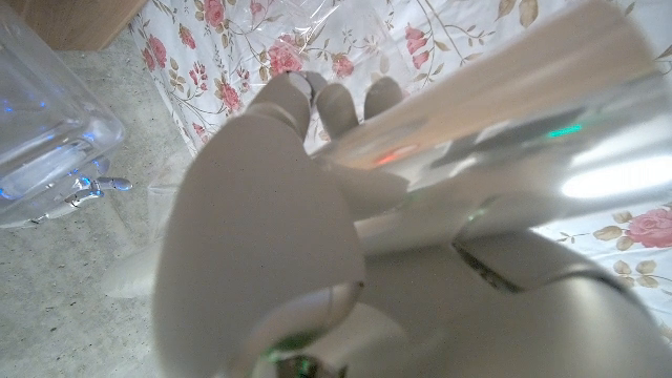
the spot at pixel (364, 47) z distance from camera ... 38 cm
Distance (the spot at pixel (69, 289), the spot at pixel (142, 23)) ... 64 cm
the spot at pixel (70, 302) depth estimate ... 60 cm
